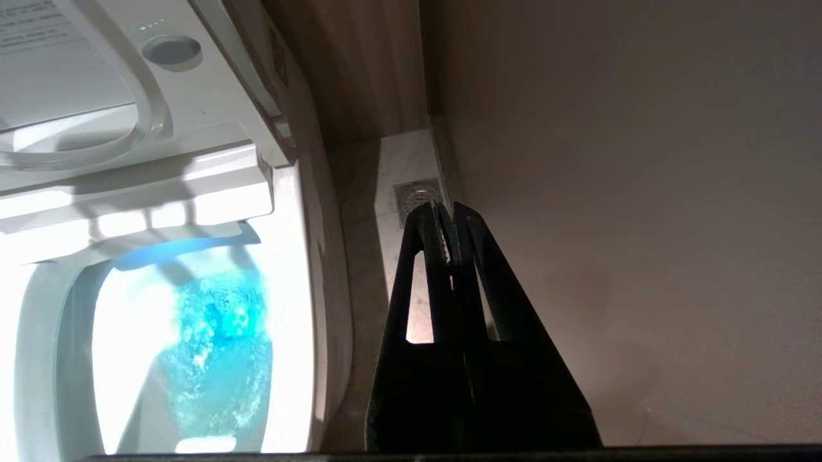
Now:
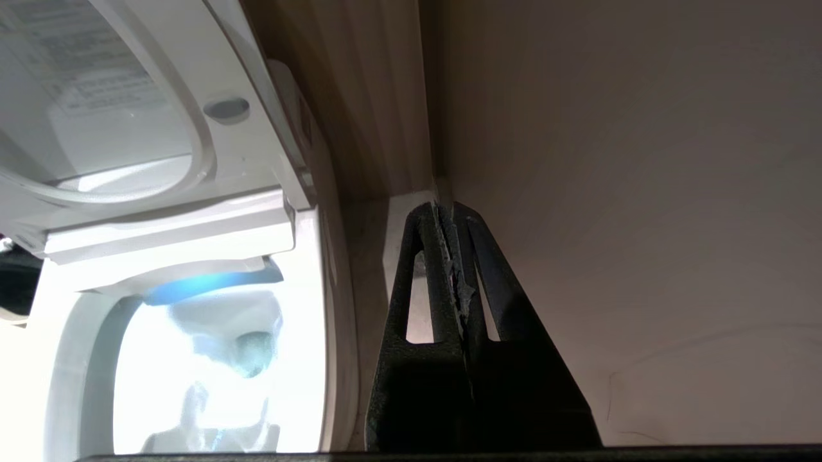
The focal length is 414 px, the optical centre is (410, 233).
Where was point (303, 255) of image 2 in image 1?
[284, 219]
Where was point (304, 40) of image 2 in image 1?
out of view
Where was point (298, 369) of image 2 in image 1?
[284, 348]
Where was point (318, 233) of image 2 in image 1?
[300, 194]
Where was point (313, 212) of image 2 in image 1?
[293, 168]
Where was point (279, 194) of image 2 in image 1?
[251, 149]
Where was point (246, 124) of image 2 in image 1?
[200, 70]
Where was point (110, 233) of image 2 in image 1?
[59, 198]
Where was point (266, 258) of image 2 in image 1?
[241, 222]
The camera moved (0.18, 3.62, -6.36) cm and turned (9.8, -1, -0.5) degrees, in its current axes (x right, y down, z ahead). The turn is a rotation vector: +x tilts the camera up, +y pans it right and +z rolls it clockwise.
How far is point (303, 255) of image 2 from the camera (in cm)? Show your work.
In image 1: (284, 219)
Lens distortion: small
Corrected for the turn = (284, 219) rotated by (-9.8, 1, 0.5) degrees = (291, 289)
Shift in y = 289 - 255 = 34 px
Pixels from centre = 289 - 233 = 56 px
Depth = (focal length * move down - pixels from centre * move ahead) / shift = (414 * 3.62 - 56 * (-6.36)) / 34 = (1498.68 - (-356.16)) / 34 = 1854.84 / 34 = 54.6 cm
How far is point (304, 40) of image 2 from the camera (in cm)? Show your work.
In image 1: out of view, so can't triangulate
Depth by eye ~ 64.2 cm
